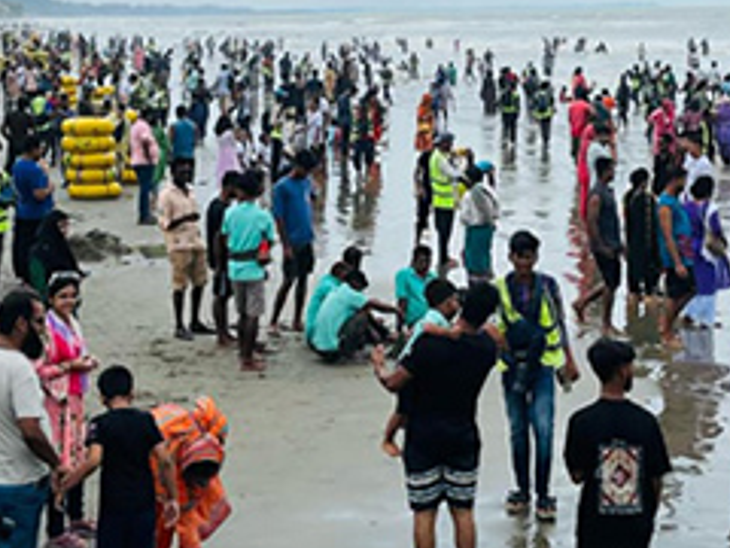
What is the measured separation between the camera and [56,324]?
7307mm

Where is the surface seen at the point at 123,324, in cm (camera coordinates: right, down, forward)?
(-221, 46, 1330)

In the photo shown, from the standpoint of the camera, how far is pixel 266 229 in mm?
11107

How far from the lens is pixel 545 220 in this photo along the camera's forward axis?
793 inches

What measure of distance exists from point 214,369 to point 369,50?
65544 millimetres

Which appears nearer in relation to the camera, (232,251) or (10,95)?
(232,251)

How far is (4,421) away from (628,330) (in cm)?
812

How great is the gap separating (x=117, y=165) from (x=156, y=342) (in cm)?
1006

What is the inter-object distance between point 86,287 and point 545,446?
814 cm

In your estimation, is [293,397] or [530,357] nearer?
[530,357]

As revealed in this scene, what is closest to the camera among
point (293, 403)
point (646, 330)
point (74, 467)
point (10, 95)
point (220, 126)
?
point (74, 467)

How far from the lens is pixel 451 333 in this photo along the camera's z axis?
6.56 metres

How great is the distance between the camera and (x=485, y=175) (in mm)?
13151

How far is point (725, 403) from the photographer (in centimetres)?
1053

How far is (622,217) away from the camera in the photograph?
14.3 m

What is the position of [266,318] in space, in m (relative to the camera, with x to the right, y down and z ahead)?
(-0.92, 0.42, 13.61)

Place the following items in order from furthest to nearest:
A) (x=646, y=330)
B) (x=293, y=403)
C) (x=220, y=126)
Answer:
(x=220, y=126), (x=646, y=330), (x=293, y=403)

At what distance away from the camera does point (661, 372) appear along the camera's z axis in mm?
11492

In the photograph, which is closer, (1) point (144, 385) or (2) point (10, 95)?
(1) point (144, 385)

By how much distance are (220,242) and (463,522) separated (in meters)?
5.28

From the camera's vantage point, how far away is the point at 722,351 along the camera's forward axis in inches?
486

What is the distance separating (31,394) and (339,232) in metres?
13.3

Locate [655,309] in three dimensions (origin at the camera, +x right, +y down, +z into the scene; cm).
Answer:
(286, 34, 1387)
